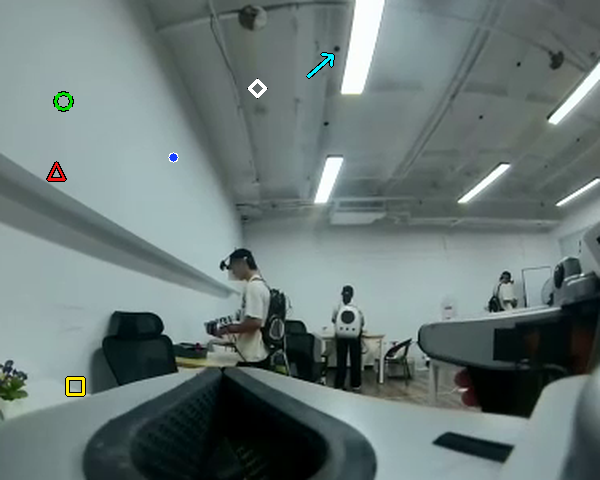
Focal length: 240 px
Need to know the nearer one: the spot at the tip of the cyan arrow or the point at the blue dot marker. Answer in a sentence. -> Pretty sure it's the point at the blue dot marker.
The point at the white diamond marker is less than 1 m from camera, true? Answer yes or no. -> No
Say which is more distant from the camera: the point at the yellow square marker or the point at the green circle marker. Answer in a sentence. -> That would be the point at the yellow square marker.
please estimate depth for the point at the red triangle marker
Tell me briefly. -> Estimated at 0.54 m.
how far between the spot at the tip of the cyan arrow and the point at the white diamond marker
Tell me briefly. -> 0.83 m or so.
